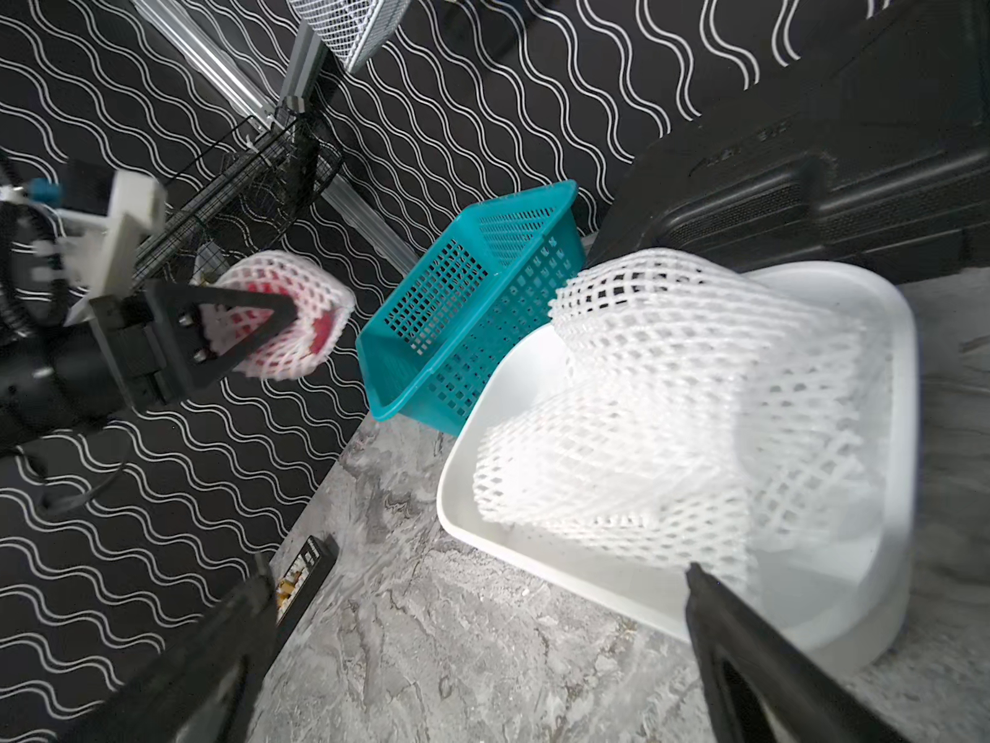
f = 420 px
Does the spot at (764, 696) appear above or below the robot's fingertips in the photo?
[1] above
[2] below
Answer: 2
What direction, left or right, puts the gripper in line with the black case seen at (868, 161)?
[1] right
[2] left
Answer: 1
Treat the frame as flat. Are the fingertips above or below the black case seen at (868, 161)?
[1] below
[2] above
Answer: 1
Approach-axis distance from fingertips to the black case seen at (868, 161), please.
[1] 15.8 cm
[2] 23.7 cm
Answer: 1
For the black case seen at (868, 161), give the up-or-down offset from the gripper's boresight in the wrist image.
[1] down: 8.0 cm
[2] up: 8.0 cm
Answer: 2
